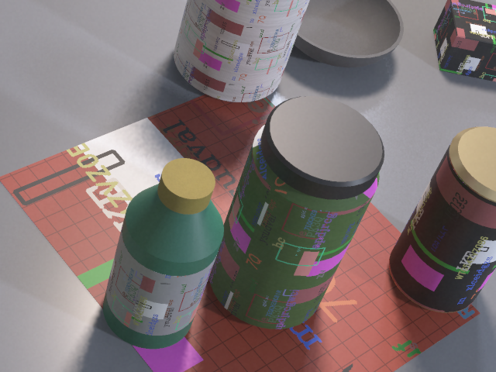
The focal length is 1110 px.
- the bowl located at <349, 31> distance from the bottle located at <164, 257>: 38.4 cm
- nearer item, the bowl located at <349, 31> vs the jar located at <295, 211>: The jar
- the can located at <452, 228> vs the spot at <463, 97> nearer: The can located at <452, 228>
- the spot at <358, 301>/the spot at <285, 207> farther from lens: The spot at <358, 301>
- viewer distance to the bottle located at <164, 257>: 61.7 cm
